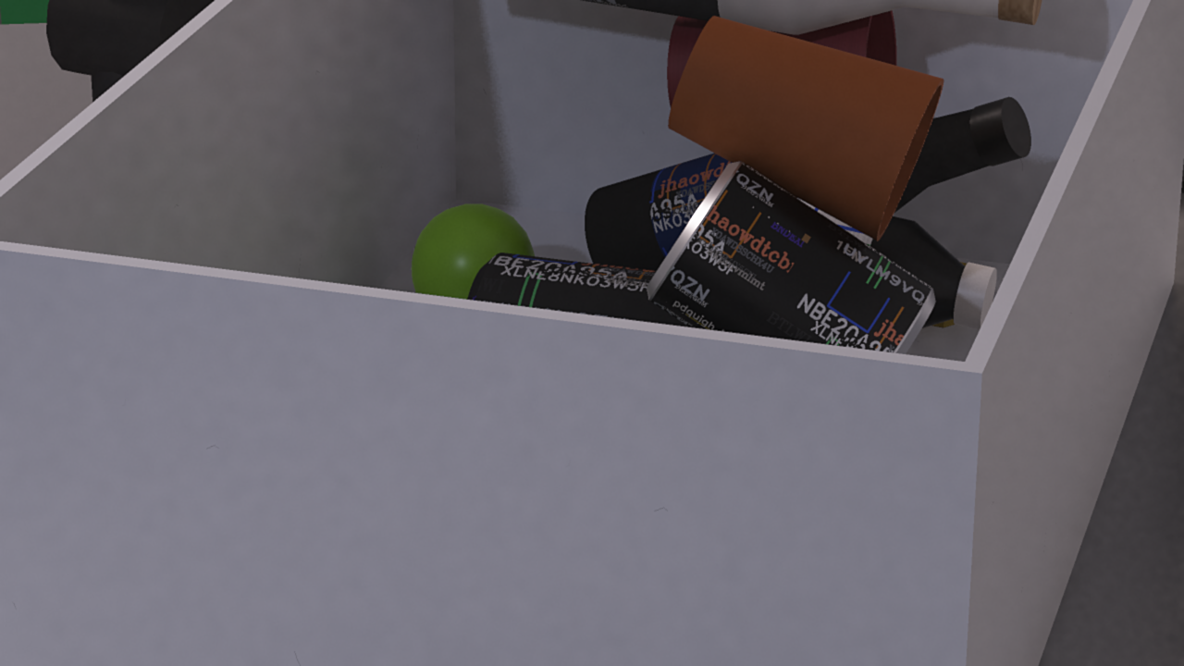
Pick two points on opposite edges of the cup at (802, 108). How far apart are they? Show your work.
Real size ≈ 6.4 cm
Edge pixels: (773, 181), (827, 47)
Apparent size = √((827 − 773)² + (181 − 47)²) = 144 px
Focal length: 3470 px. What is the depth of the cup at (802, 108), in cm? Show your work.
Depth = focal length × real size ÷ apparent size = 3470 × 6.4 ÷ 144 = 154.2 cm
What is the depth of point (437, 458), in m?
1.275
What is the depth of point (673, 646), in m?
1.278
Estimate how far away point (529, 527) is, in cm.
127.6
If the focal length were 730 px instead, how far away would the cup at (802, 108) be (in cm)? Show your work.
Depth = focal length × real size ÷ apparent size = 730 × 6.4 ÷ 144 = 32.4 cm
